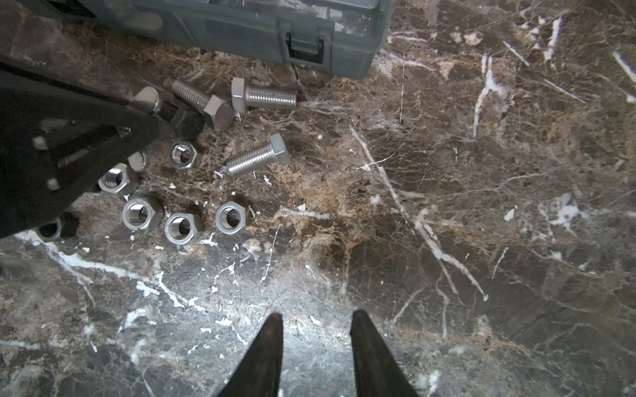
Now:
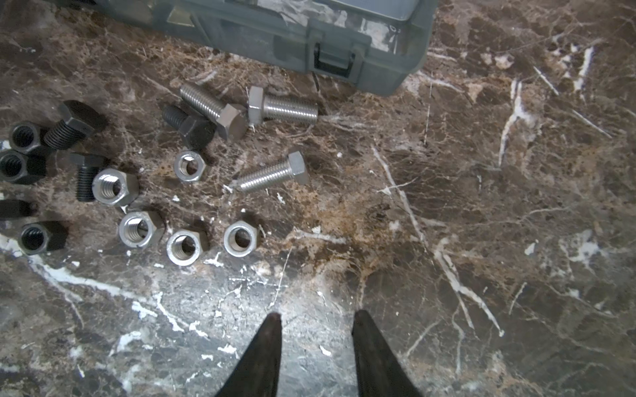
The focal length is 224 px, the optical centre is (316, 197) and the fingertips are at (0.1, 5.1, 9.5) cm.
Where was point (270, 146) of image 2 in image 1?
[256, 133]
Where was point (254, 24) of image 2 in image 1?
[231, 20]
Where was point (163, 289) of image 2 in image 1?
[164, 269]
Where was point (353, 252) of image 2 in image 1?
[337, 226]
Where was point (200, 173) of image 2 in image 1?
[192, 161]
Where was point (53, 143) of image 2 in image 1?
[63, 142]
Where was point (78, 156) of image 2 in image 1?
[84, 152]
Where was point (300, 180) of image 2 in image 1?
[282, 161]
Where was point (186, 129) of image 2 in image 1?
[177, 120]
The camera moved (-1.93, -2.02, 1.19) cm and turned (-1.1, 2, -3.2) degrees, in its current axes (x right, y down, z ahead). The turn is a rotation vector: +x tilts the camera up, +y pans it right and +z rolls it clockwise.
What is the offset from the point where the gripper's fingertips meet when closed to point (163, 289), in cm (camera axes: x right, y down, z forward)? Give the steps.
Same point in image 1: (164, 269)
Lens distortion: small
Corrected for the turn = (164, 269) rotated by (1.1, -2, 3.2) degrees = (149, 257)
Parallax in y = 257 - 289 = -32 px
Pixels from centre = 257 - 197 = 60 px
Depth = (focal length × move down - pixels from centre × move ahead) / parallax = (224 × (-2.02) - 60 × 1.19) / (-32) = (-452.48 - 71.4) / (-32) = -523.88 / (-32) = 16.4 cm
Right of the camera ≈ -11.3 cm
Down from the camera ≈ 6.3 cm
From the fingertips = (right, down, depth) - fingertips = (-11.3, 6.3, 16.4) - (0.1, 5.1, 9.5) = (-11.4, 1.2, 6.9) cm
Would the fingertips close on that exact spot? no
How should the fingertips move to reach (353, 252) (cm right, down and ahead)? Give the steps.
Same point in image 1: (337, 226)
Lens distortion: small, but non-square pixels can throw off triangulation
Depth by eye ≈ 17.6 cm
Right of the camera ≈ 2.9 cm
Down from the camera ≈ 4.1 cm
From the fingertips = (right, down, depth) - fingertips = (2.9, 4.1, 17.6) - (0.1, 5.1, 9.5) = (2.8, -1.0, 8.1) cm
Would the fingertips close on that exact spot? no
